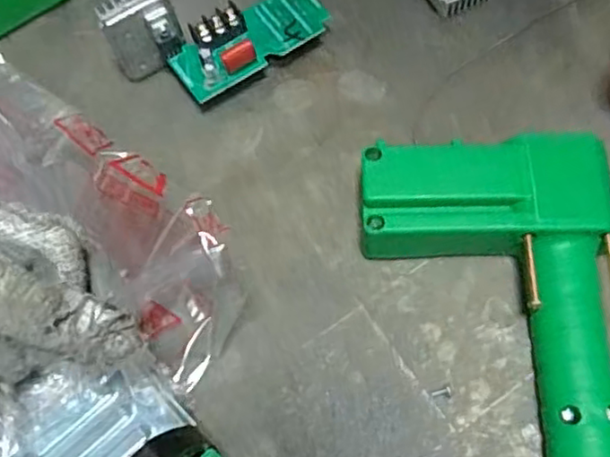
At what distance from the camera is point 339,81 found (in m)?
0.327

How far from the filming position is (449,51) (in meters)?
0.333

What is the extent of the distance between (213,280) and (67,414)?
0.256ft

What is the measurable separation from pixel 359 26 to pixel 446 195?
4.86 inches

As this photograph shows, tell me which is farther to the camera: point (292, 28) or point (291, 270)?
point (292, 28)

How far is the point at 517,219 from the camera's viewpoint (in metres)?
0.262

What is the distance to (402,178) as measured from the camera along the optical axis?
0.274 meters

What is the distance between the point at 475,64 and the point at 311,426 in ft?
0.651

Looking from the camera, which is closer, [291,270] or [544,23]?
[291,270]

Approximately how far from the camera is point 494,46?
33.1cm

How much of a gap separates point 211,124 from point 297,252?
80mm

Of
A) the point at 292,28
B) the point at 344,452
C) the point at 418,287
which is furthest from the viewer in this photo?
the point at 292,28

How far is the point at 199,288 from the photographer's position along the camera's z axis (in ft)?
0.934

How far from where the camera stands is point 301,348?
0.278 metres

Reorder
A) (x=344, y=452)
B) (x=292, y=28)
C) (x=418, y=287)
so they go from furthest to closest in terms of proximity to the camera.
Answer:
(x=292, y=28) → (x=418, y=287) → (x=344, y=452)

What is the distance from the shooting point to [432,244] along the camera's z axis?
27.6cm

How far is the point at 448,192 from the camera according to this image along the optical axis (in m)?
0.270

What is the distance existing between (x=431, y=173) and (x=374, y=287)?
57mm

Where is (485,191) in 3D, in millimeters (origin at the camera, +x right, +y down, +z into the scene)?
(78, -16, 269)

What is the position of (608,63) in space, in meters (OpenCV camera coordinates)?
(0.155, -0.085, 0.316)

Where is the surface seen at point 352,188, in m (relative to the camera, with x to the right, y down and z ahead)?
(0.023, -0.019, 0.305)

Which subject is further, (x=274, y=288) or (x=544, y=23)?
(x=544, y=23)

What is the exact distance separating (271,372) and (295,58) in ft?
0.527
